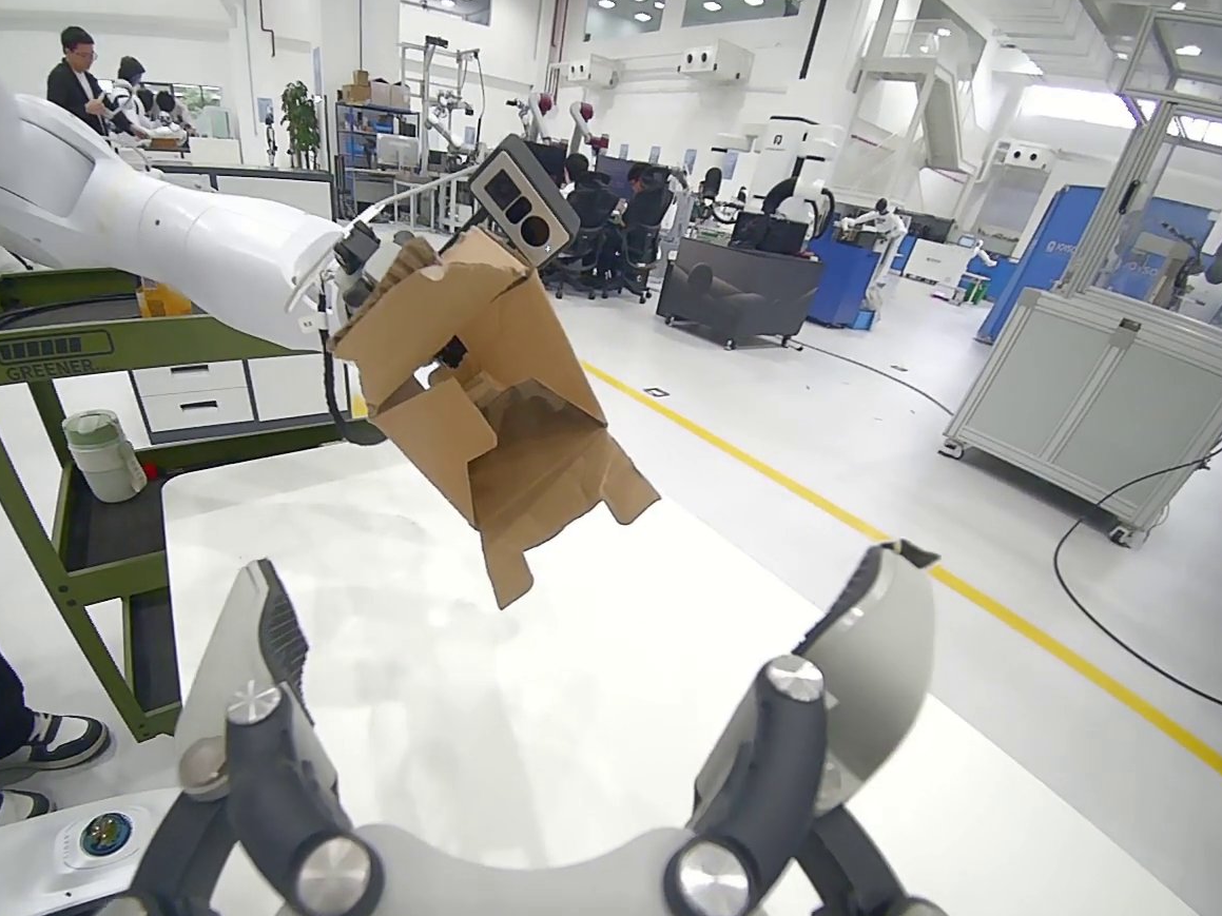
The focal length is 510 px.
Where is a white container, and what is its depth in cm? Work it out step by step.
Position in the image: (104, 455)
Endpoints: (82, 412), (125, 500)
Size in pixels = √((125 − 82)² + (500 − 412)²) = 98 px
True size ≈ 14.8 cm
Depth = focal length × true size ÷ size in pixels = 510 × 14.8 ÷ 98 = 77.0 cm
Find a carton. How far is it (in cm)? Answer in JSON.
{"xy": [509, 420], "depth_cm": 25.0}
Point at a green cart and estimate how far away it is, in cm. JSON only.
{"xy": [15, 343], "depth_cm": 49.0}
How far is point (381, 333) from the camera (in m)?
0.191
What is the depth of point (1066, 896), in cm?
33.8
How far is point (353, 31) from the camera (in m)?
4.428
